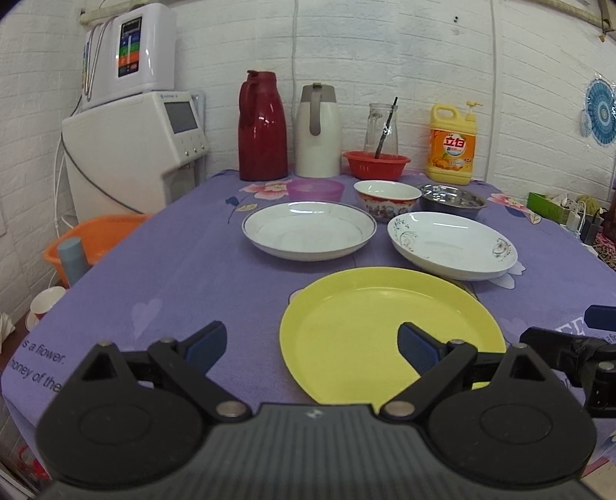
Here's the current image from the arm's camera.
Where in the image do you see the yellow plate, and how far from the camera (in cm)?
(385, 327), 23.4 centimeters

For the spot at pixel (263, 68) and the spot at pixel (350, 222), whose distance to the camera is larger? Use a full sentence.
In this photo, of the spot at pixel (263, 68) and the spot at pixel (350, 222), the more distant one is the spot at pixel (263, 68).

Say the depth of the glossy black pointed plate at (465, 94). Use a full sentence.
I can't find the glossy black pointed plate in this picture.

